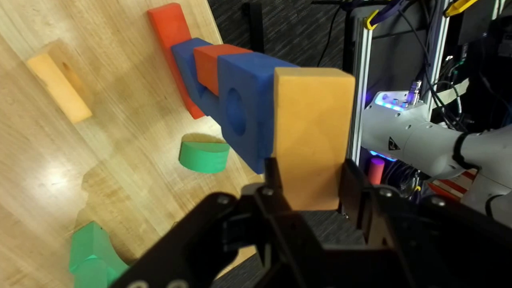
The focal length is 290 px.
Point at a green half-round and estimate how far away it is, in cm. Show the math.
Location: (205, 158)
Edges: (179, 156), (227, 158)
Apparent span = √((227 - 179)² + (158 - 156)²) = 48 px
Physical span ≈ 7.7 cm
Depth = focal length · physical span / apparent span = 290 · 7.7 / 48 = 46.5 cm
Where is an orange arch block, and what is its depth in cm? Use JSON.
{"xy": [314, 128], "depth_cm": 16.5}
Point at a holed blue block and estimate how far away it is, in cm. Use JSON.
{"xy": [256, 105], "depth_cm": 19.5}
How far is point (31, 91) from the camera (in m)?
0.364
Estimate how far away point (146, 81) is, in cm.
41.4
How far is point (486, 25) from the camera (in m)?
0.827
